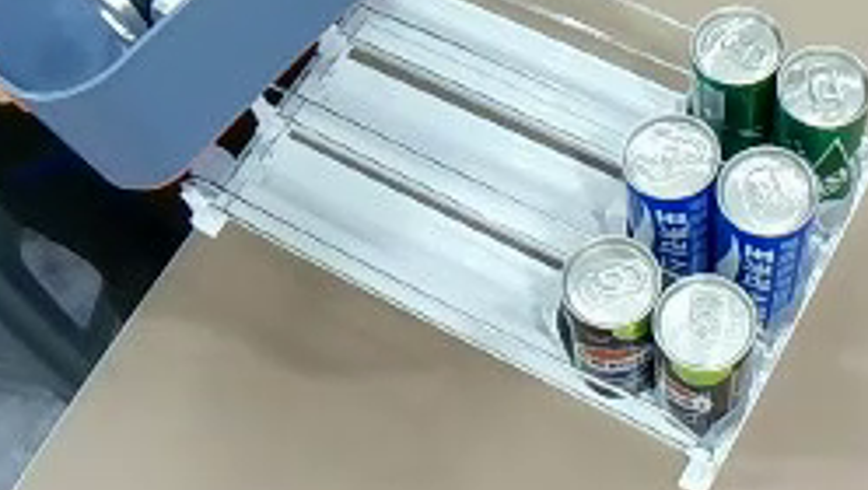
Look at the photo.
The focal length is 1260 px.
Question: Which is the more faraway one, the rack @ (435, 159) or the dark can @ (705, 316)?
Answer: rack

Question: Jaw opening for the dark can @ (705, 316) in cm? Digits only.
Answer: 4.3

